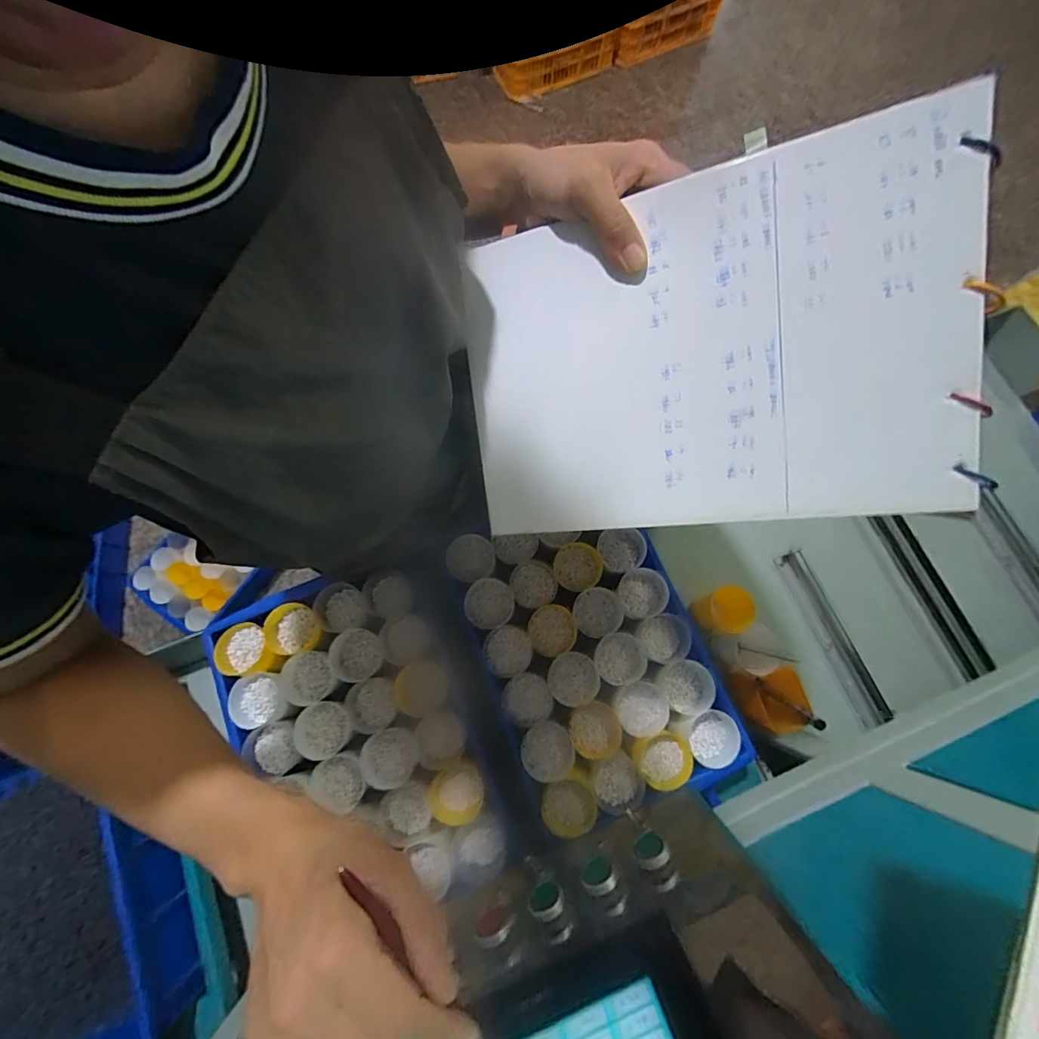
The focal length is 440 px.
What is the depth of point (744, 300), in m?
0.28
